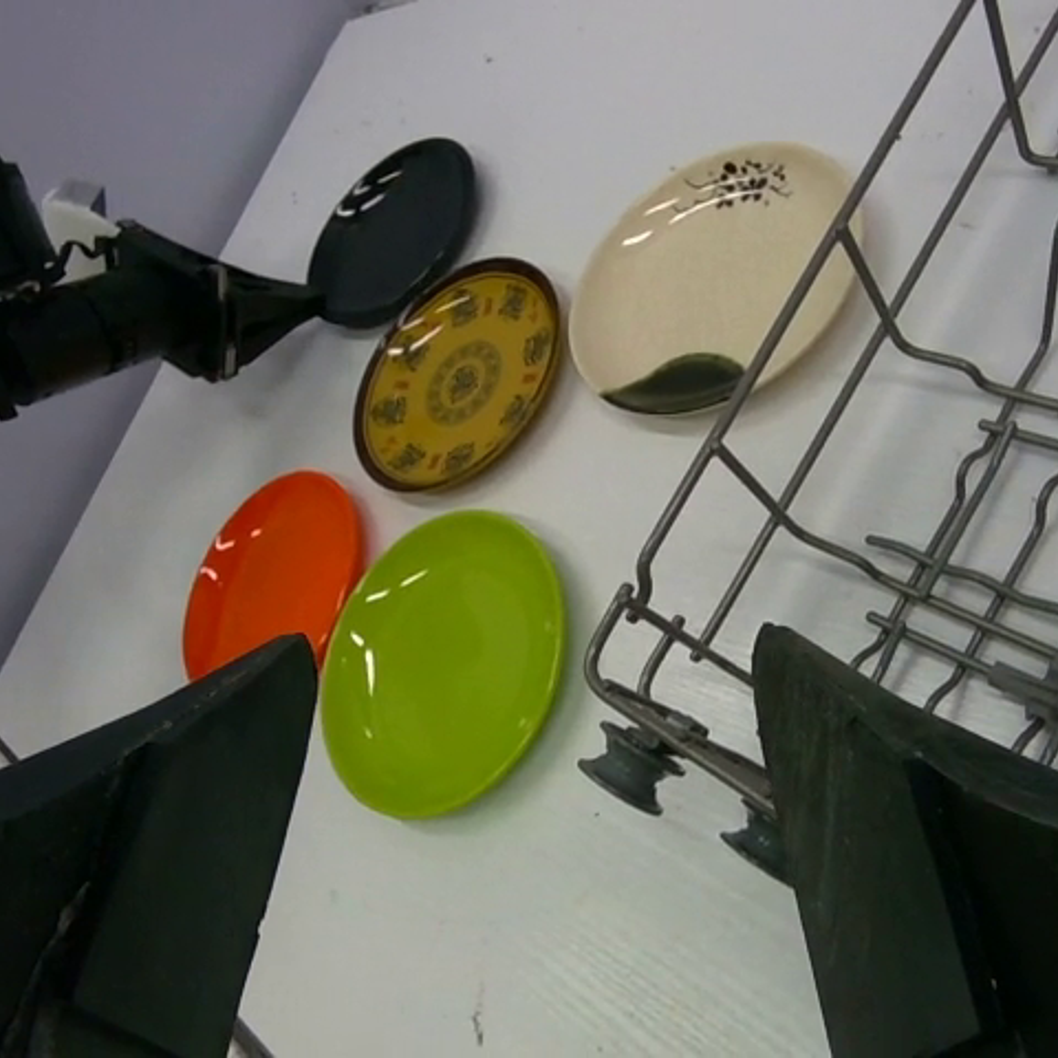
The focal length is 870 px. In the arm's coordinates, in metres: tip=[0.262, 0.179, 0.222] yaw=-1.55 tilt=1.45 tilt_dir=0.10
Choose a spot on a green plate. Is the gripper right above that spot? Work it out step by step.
Green plate: pixel (446, 657)
Going straight down, the gripper lands at: (880, 845)
Gap right in the picture ≈ -0.187 m
Gap up in the picture ≈ 0.110 m
Picture right, in the arm's axes = (cos(yaw), sin(yaw)) = (cos(-1.55), sin(-1.55)) = (0.021, -1.000)
Picture up, in the arm's axes = (-sin(yaw), cos(yaw)) = (1.000, 0.021)
Move = gap right × picture right + gap up × picture up = -0.187 × (0.021, -1.000) + 0.110 × (1.000, 0.021) = (0.106, 0.189) m
New position = tip + move = (0.262, 0.179) + (0.106, 0.189) = (0.368, 0.368) m
Distance to move = √(0.106² + 0.189²) = 0.217 m
Lined up (within 0.02 m)? 0.217 ≥ 0.02, so no
